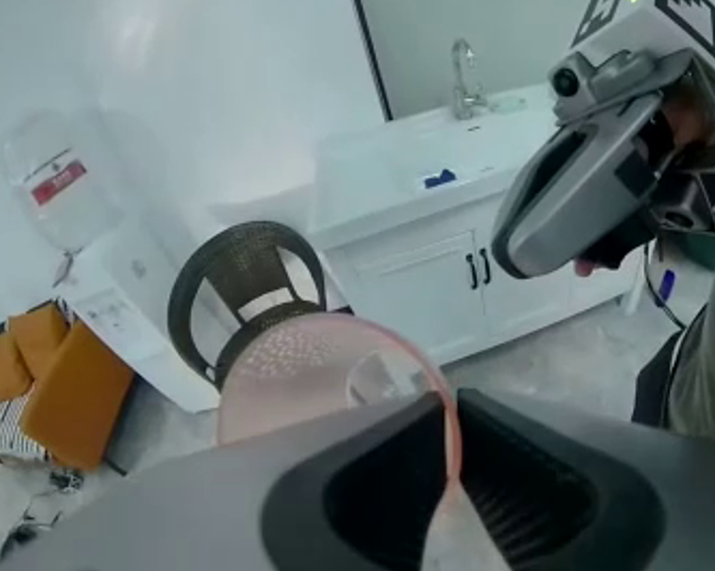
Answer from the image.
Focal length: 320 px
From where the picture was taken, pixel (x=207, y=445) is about 1.387 metres away.
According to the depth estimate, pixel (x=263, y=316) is 1.253 metres from the camera.
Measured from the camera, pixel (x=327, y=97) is 0.930 metres away.
